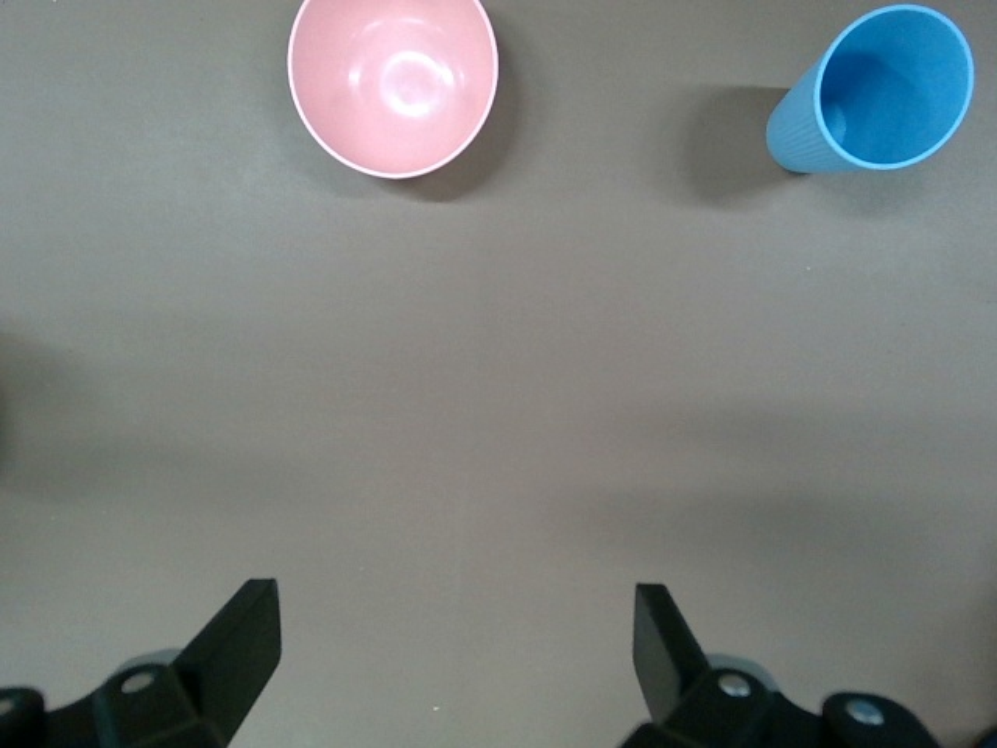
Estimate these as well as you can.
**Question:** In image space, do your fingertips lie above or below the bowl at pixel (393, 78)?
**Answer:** below

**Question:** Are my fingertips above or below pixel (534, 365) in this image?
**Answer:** below

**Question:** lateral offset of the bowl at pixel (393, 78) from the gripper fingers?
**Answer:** left: 6.4 cm

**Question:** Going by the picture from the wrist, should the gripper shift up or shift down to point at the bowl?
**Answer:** up

